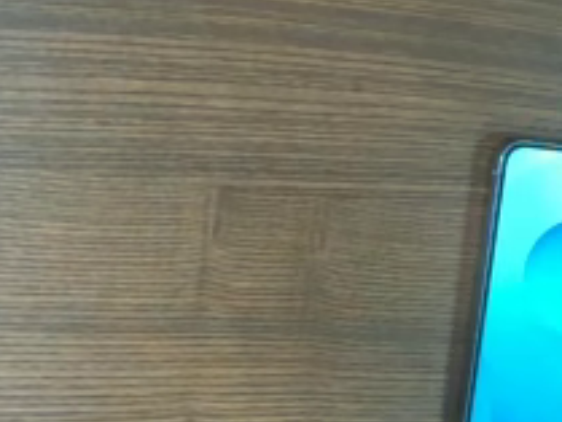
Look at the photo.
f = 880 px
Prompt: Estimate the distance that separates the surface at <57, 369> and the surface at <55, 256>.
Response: 3.7 cm.

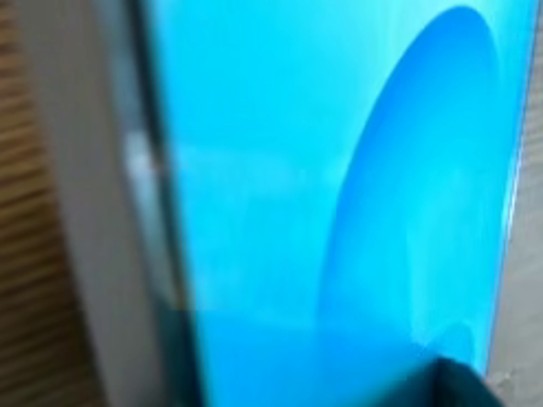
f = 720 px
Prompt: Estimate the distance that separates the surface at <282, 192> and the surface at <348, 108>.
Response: 1.0 cm.

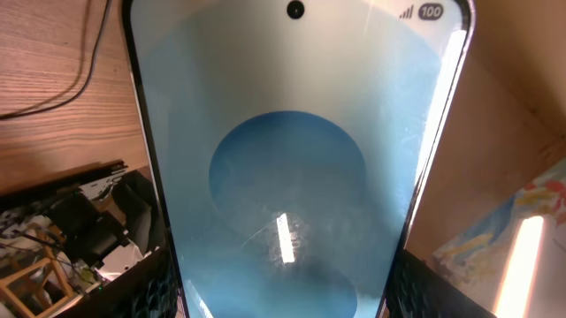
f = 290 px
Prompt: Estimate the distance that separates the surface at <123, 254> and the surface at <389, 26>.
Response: 54.4 cm.

